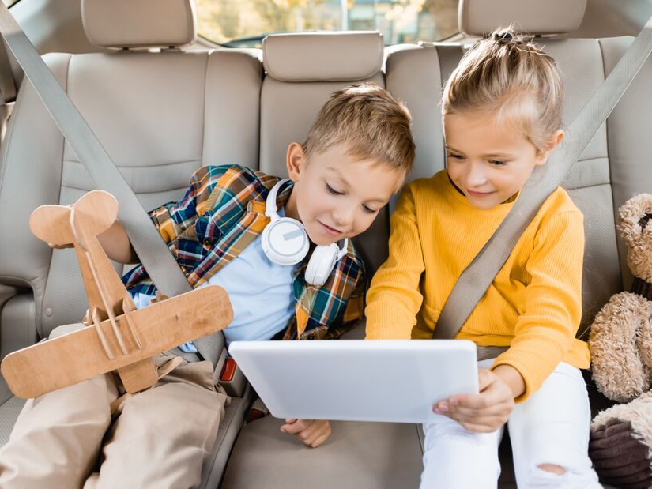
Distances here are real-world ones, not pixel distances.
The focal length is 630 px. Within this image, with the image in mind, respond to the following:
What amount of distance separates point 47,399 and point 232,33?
119 inches

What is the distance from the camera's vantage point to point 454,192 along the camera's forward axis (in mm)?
1365

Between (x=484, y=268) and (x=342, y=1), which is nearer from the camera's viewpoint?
(x=484, y=268)

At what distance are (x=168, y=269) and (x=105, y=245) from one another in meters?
0.14

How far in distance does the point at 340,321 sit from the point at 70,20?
4.93 ft

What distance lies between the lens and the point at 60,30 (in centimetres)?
215

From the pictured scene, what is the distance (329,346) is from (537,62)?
693 millimetres

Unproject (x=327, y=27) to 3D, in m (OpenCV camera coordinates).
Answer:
(0.01, -1.49, 4.34)

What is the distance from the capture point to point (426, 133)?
1.62m

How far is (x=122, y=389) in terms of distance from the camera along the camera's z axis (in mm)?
1172

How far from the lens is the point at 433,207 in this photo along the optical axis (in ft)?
4.55

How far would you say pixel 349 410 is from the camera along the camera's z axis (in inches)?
41.4

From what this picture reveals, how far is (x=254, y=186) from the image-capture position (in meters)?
1.46

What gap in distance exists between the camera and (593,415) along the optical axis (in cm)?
133

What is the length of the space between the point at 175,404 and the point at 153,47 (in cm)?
105

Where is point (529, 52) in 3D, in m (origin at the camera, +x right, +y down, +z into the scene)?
(0.38, -0.36, 1.21)

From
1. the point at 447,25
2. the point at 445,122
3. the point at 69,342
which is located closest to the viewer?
the point at 69,342

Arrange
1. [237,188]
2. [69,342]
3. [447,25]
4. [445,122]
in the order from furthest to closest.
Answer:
1. [447,25]
2. [237,188]
3. [445,122]
4. [69,342]

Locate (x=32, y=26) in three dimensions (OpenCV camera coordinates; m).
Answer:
(-0.98, -0.73, 2.08)

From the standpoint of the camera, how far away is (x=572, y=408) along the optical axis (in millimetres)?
1165

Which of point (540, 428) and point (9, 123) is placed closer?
point (540, 428)

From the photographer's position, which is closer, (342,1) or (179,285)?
(179,285)

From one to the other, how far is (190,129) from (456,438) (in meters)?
1.05
